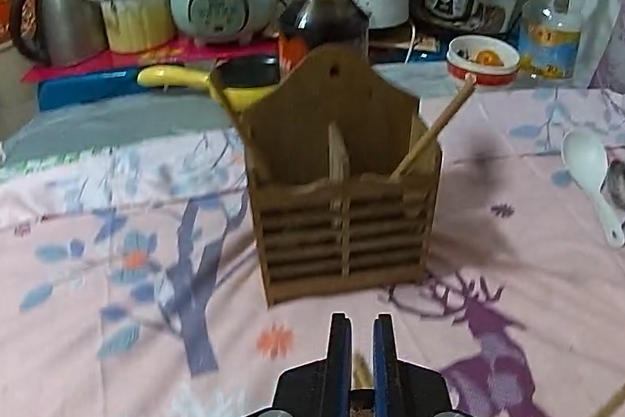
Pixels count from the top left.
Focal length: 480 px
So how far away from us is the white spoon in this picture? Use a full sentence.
The white spoon has a depth from the camera of 0.561 m.

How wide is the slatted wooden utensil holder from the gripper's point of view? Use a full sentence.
The slatted wooden utensil holder is approximately 0.145 m in width.

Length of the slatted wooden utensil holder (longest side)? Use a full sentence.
The longest side of the slatted wooden utensil holder is approximately 0.204 m.

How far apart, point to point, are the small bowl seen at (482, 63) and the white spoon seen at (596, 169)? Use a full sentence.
The estimated distance from the white spoon to the small bowl is 0.295 m.

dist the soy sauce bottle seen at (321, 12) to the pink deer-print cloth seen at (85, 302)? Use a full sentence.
Measured point to point, the soy sauce bottle and the pink deer-print cloth are 0.323 m apart.

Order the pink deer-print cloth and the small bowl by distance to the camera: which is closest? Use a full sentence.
Between the pink deer-print cloth and the small bowl, the lens is nearest to the pink deer-print cloth.

